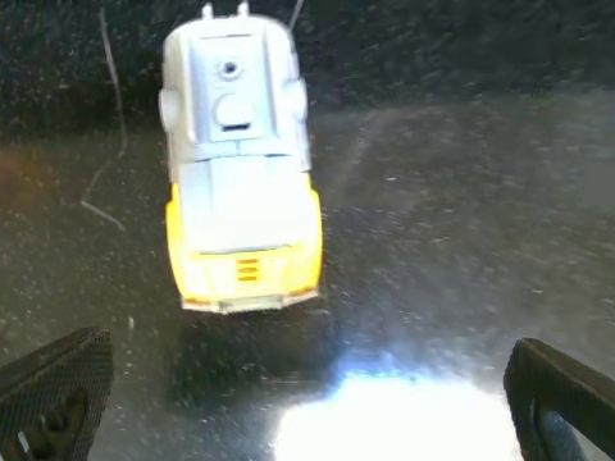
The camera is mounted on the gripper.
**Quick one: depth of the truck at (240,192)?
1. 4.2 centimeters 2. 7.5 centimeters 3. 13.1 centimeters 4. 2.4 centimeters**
3.

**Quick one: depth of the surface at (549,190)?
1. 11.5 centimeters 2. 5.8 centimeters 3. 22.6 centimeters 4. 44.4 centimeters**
3.

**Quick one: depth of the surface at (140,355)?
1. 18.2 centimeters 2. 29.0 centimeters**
1.

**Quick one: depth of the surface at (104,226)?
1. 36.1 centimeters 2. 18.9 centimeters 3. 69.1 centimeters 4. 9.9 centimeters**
2.

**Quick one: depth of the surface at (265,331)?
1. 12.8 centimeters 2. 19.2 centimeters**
2.

